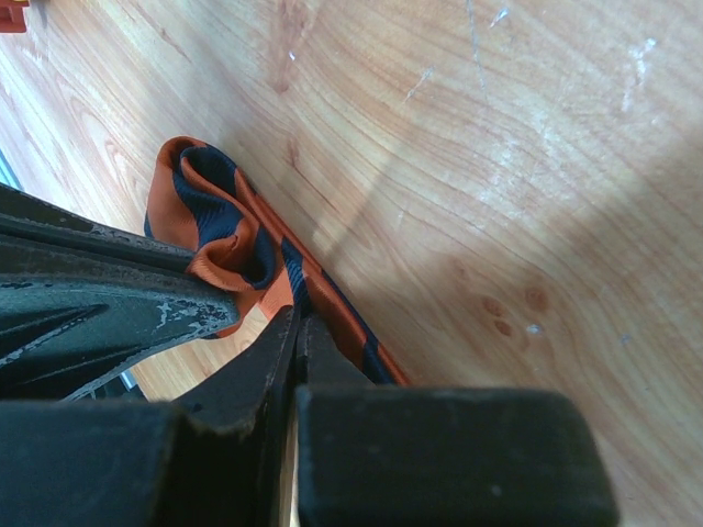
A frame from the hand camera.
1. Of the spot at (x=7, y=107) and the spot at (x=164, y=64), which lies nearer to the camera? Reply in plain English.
The spot at (x=164, y=64) is the nearer one.
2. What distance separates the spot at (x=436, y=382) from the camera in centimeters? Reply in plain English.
The depth is 12.9 centimetres.
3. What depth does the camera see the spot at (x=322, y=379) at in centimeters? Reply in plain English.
It's 9.0 centimetres away.
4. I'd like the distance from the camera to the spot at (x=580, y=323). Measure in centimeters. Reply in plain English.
The spot at (x=580, y=323) sits about 9.7 centimetres away.
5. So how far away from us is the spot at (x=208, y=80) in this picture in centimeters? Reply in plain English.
Approximately 15.6 centimetres.
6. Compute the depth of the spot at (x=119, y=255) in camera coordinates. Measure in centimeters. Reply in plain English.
Maybe 11.7 centimetres.
